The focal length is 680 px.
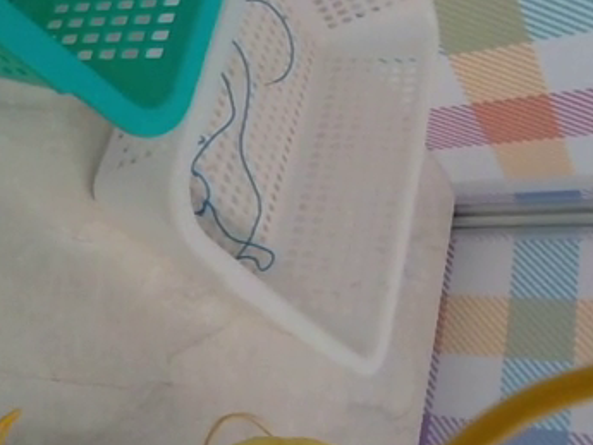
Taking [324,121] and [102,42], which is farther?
[324,121]

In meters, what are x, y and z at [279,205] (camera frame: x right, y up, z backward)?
(-0.014, 0.014, -0.557)

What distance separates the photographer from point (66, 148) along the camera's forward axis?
38.2cm

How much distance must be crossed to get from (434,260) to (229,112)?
0.476 m

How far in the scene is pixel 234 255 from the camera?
505 millimetres

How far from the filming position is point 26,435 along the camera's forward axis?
0.356 m

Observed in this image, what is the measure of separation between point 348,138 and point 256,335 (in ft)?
0.604

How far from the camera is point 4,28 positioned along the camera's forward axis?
23.2 cm

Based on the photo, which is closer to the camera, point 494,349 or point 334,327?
point 334,327

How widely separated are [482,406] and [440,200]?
10.96 inches

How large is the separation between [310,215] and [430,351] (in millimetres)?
398

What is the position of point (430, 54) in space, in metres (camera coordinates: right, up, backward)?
(0.119, 0.150, -0.602)

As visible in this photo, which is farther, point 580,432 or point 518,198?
point 518,198

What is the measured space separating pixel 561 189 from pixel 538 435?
323 mm

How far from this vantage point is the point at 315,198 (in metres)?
0.564

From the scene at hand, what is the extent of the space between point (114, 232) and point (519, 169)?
0.635 m

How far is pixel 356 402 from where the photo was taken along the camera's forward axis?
2.281 feet

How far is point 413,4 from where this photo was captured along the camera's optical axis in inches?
23.47

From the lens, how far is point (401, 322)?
2.625 feet

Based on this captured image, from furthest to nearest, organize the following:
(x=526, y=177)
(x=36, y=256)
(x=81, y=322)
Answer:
(x=526, y=177) > (x=81, y=322) > (x=36, y=256)

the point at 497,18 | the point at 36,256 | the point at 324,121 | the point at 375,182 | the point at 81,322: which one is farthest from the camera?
the point at 497,18

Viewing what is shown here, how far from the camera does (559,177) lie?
0.893 m

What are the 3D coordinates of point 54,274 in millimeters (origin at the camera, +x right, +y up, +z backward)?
(-136, -29, -374)
